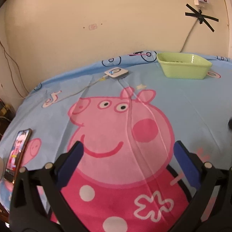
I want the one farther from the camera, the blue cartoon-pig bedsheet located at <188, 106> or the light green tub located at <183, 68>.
The light green tub.
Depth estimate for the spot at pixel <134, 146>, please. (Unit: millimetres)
Approx. 152 mm.
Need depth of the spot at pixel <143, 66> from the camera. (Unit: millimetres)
Approx. 384 mm.
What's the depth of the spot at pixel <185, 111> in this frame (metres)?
Approx. 0.173 m.
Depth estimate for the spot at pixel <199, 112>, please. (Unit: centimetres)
Approx. 16.2 cm.
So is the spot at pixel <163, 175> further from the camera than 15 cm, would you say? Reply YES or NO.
NO.
